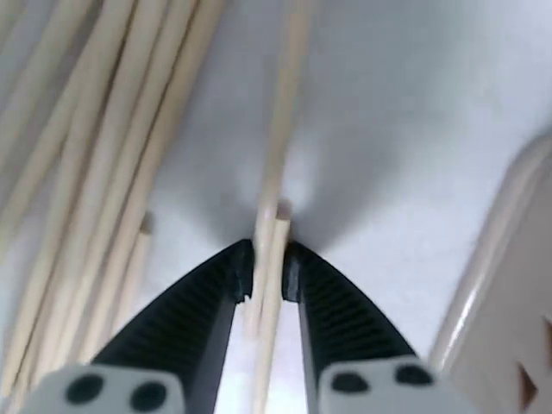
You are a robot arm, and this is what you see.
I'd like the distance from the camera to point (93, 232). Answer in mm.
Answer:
Approximately 132 millimeters
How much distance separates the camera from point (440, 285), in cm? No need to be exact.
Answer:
Approximately 14 centimeters
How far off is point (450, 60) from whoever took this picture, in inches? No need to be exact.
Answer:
Approximately 4 inches
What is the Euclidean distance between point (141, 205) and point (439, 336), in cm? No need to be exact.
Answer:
Approximately 12 centimeters
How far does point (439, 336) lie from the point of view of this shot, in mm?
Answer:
Approximately 146 millimeters
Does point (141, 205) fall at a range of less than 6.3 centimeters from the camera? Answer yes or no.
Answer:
No
